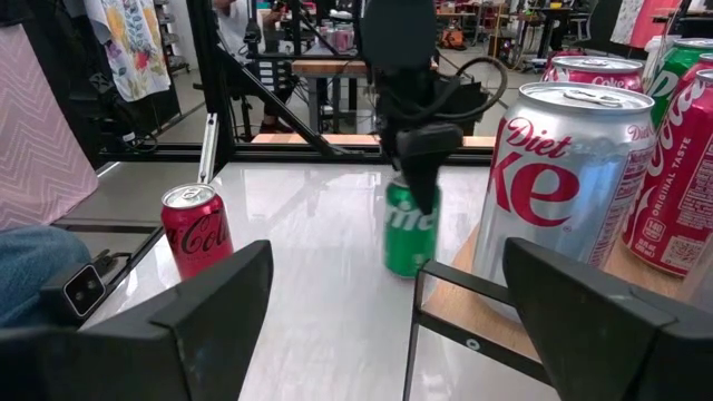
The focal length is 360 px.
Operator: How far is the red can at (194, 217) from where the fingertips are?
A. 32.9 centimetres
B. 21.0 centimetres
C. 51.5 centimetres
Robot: A
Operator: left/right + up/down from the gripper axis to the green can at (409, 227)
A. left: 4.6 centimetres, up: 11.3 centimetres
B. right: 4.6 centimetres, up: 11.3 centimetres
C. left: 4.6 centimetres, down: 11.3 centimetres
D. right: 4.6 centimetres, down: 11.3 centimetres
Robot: D
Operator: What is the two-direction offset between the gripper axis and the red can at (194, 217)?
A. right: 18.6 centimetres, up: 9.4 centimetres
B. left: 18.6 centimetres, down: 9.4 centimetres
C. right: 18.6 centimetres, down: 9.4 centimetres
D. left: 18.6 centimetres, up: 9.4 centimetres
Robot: B
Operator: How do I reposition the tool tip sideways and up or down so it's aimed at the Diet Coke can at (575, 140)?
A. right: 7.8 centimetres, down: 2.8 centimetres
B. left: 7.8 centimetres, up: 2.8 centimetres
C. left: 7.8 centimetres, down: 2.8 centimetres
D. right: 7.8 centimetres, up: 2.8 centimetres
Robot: D
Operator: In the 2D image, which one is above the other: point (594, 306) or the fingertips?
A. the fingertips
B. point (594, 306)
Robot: A
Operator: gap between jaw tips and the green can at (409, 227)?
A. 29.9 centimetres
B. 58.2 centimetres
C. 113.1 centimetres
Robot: A
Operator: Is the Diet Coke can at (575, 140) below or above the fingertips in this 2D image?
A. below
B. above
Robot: B
